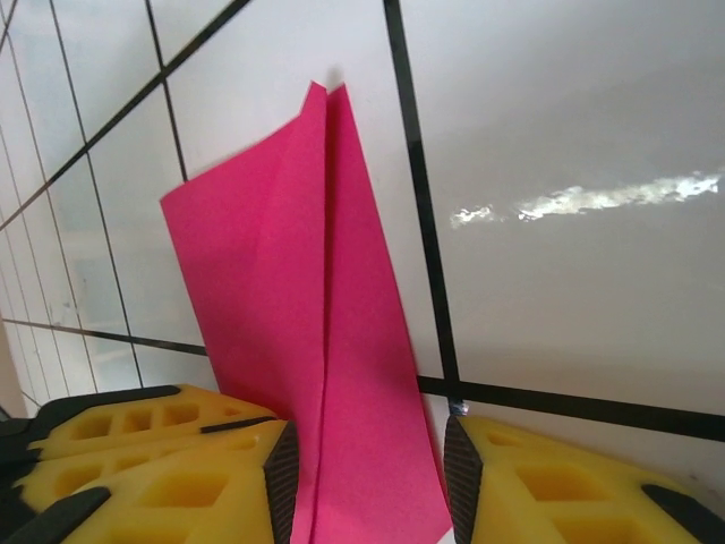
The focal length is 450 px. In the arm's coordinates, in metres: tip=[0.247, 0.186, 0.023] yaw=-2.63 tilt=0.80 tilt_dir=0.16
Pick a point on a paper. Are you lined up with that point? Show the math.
Paper: at (278, 237)
Going straight down, the gripper lands at: (413, 417)
Gap right in the image: about -0.042 m
Gap up in the image: about 0.040 m
Image right, in the arm's axes = (cos(yaw), sin(yaw)) = (cos(-2.63), sin(-2.63)) = (-0.872, -0.490)
Image up, in the arm's axes = (-sin(yaw), cos(yaw)) = (0.490, -0.872)
Move = gap right * image right + gap up * image up = -0.042 * (-0.872, -0.490) + 0.040 * (0.490, -0.872) = (0.056, -0.014) m
Goal = tip + move = (0.247, 0.186) + (0.056, -0.014) = (0.303, 0.172) m
Length of the move = sqrt(0.056^2 + (-0.014)^2) = 0.058 m
Lined up (within 0.02 m)? 0.058 >= 0.02, so no
